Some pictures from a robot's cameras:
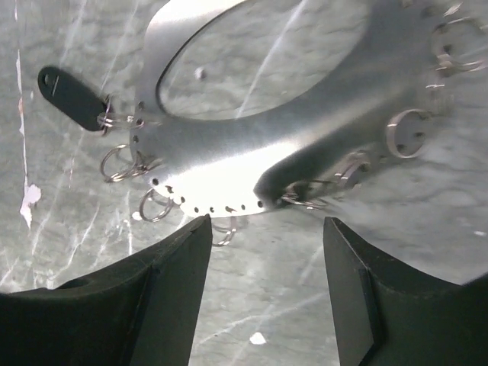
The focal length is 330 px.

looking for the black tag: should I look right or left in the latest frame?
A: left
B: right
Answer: A
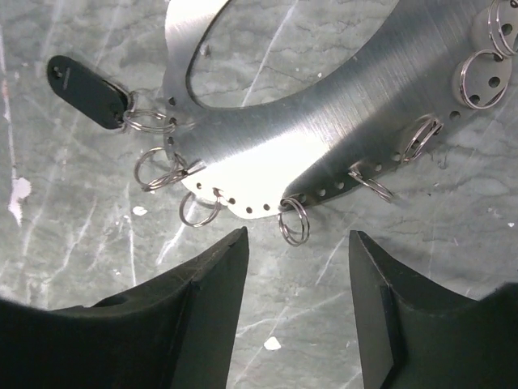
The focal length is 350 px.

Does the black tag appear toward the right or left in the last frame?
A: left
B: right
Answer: A
